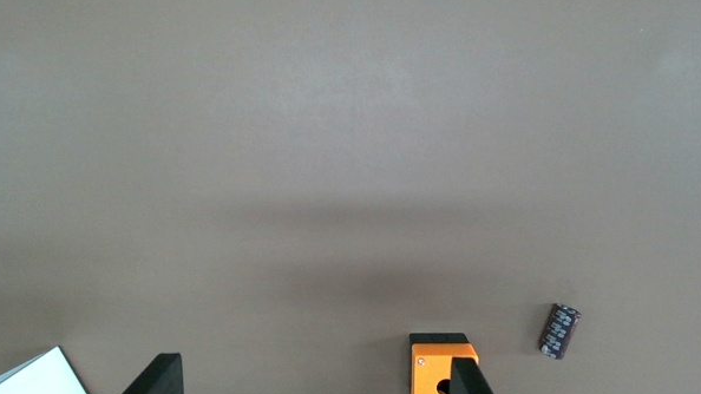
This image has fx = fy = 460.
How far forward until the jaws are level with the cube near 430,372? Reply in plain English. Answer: 334 millimeters in the pointing direction.
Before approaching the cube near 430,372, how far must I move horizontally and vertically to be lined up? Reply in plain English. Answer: About 104 millimeters right and 173 millimeters down.
